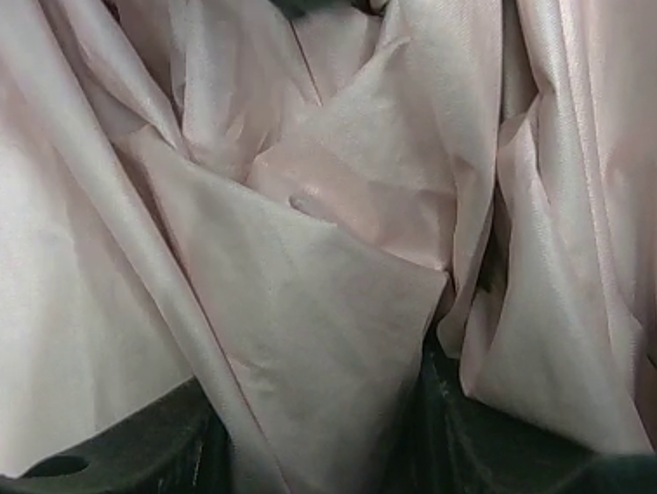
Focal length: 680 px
In this picture, how far from the camera is the surface at x=496, y=465, in millimeters?
73

Can you estimate how far the surface at x=577, y=195 is from the surface at x=496, y=465, in millimeters?
41

checking depth order, the surface at x=9, y=181 or the surface at x=336, y=70 nearer the camera?
surface at x=336, y=70

The surface at x=447, y=202 or the surface at x=35, y=145: which one is farther away from the camera?
surface at x=35, y=145

Work out how far the surface at x=577, y=195 is from the camera's viewpoint. Use millimeters.
95

Say how far the surface at x=9, y=181 is from the surface at x=139, y=162. Use millimeters.
33

